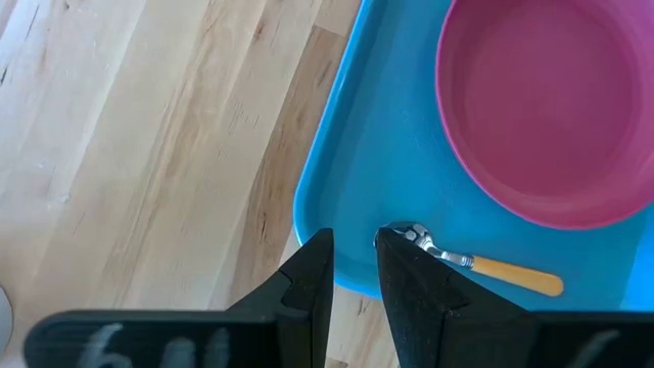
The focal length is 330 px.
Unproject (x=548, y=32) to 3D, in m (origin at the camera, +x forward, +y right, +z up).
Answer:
(0.310, 0.208, 0.147)

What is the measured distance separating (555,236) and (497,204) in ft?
0.221

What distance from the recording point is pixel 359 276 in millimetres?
279

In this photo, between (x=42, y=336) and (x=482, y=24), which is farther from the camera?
(x=482, y=24)

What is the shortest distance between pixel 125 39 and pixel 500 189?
339 millimetres

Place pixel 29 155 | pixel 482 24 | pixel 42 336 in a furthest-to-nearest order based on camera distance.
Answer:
pixel 482 24
pixel 29 155
pixel 42 336

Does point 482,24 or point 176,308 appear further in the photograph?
point 482,24

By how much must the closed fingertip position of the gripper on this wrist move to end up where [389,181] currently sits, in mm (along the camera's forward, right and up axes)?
(186, 44, 24)

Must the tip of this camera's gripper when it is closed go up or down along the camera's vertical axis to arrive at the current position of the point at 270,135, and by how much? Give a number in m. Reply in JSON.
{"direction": "up", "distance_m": 0.063}

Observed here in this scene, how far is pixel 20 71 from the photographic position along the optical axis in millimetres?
261

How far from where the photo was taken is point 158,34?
0.900ft

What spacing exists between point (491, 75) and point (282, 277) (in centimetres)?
30.7

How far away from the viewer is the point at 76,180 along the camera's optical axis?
0.265 meters

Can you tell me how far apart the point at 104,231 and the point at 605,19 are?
0.492 meters

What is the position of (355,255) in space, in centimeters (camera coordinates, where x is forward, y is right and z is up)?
(28.9, 2.3, -5.9)

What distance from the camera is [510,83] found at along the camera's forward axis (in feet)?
1.002

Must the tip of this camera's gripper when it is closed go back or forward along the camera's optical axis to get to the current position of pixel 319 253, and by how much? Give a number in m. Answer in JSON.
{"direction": "back", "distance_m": 0.025}

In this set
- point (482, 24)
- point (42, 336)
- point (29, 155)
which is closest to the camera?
point (42, 336)

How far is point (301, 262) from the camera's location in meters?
0.079

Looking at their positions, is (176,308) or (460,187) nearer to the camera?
(176,308)

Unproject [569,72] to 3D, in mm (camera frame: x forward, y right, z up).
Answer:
(313, 230, 110)

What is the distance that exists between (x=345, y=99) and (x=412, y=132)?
68 mm

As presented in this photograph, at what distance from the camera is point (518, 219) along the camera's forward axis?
1.015 feet

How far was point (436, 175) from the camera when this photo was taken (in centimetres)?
30.1

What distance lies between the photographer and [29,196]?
261 millimetres

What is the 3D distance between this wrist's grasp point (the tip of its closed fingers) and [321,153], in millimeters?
170

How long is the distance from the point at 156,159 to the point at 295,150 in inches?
4.54
